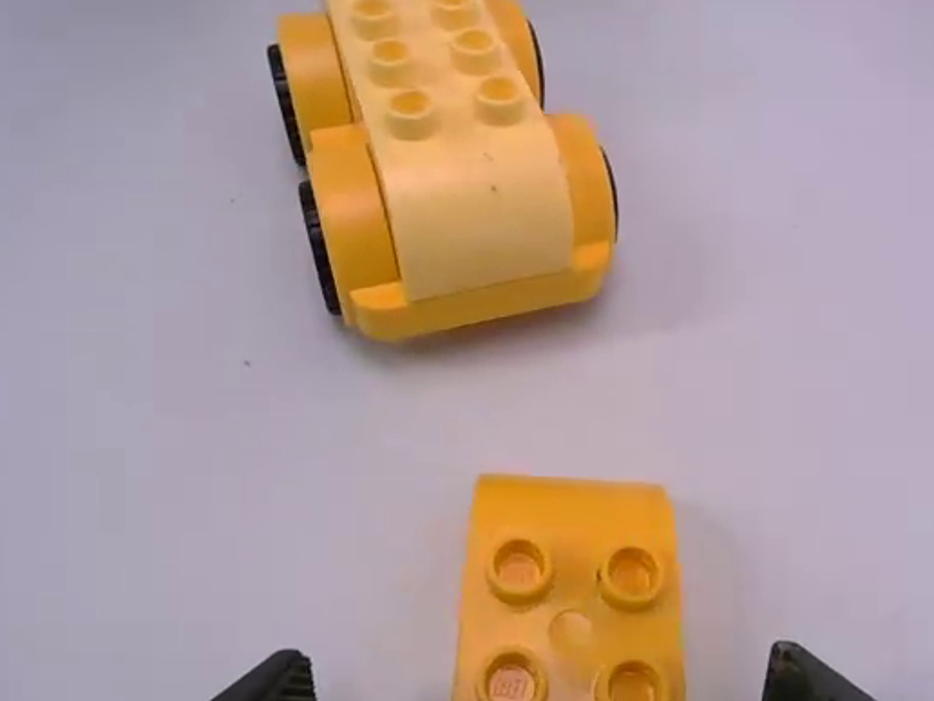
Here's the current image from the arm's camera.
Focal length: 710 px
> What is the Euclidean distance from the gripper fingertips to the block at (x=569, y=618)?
1.0cm.
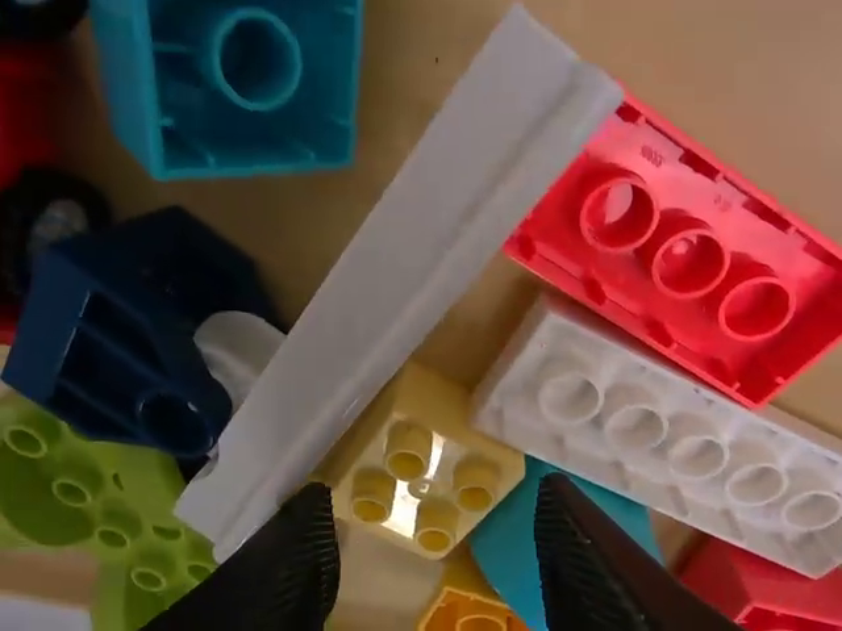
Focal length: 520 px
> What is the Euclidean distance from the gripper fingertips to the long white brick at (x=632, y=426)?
4.5cm.
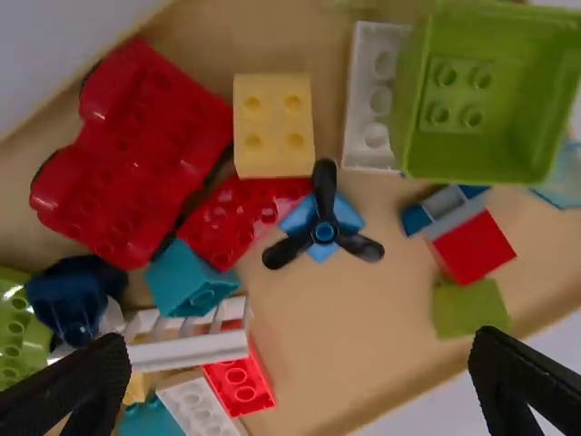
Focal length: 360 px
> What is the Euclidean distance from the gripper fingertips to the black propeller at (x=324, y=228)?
8.3cm.
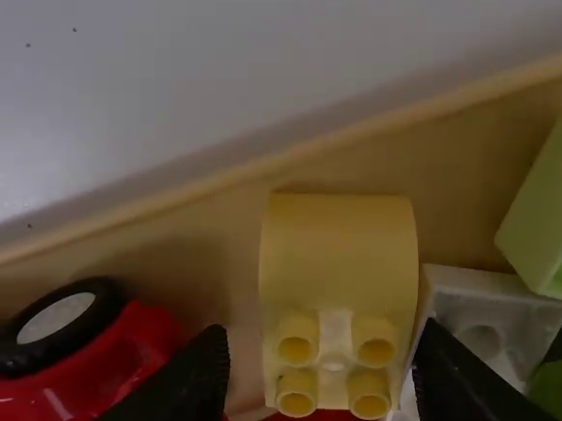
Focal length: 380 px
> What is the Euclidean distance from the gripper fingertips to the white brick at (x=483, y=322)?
4.0cm.
